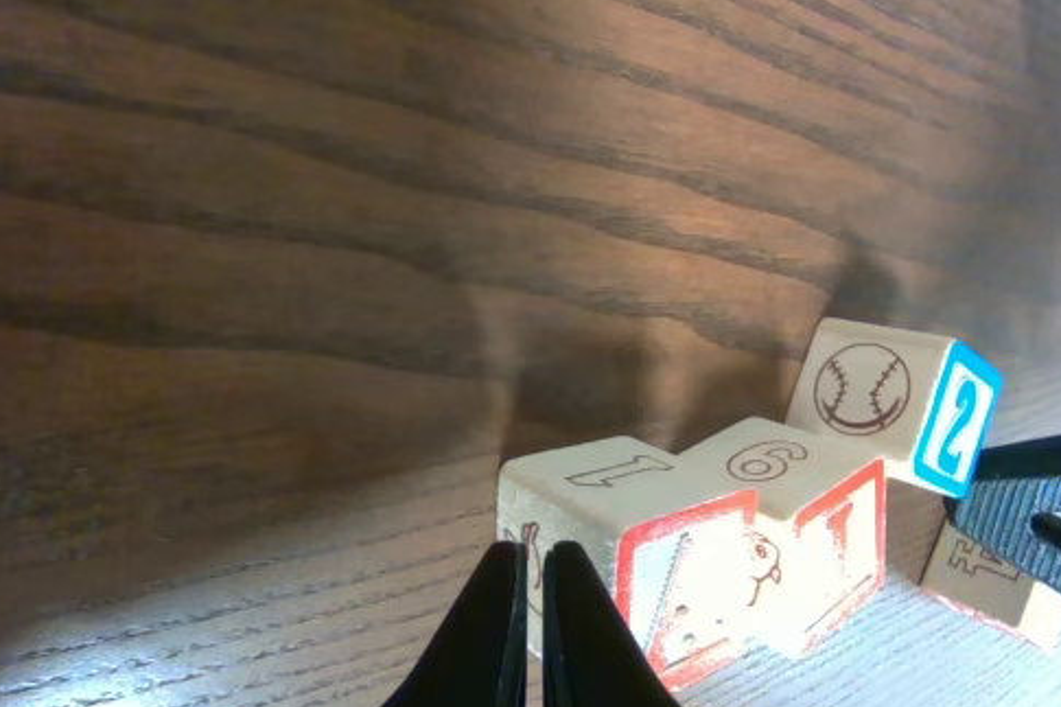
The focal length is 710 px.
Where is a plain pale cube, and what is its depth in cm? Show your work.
Pixel: (810, 572)
Endpoints: (766, 421), (842, 622)
Apparent size = √((842 − 766)² + (622 − 421)²) = 215 px
True size ≈ 4.0 cm
Distance from the camera = focal length × true size / apparent size = 710 × 4.0 / 215 = 13.2 cm
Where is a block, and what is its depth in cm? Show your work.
Pixel: (898, 390)
Endpoints: (803, 365), (984, 430)
Apparent size = √((984 − 803)² + (430 − 365)²) = 192 px
True size ≈ 4.1 cm
Distance from the camera = focal length × true size / apparent size = 710 × 4.1 / 192 = 15.2 cm
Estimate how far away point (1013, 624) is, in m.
0.200
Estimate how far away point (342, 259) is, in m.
0.098
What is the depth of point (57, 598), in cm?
8.4
